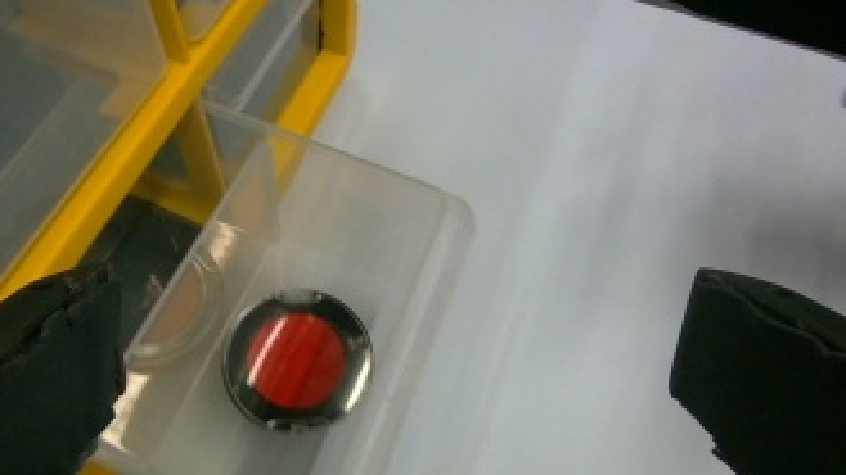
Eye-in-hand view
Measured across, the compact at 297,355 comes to 6 cm.
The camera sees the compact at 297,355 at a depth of 23 cm.
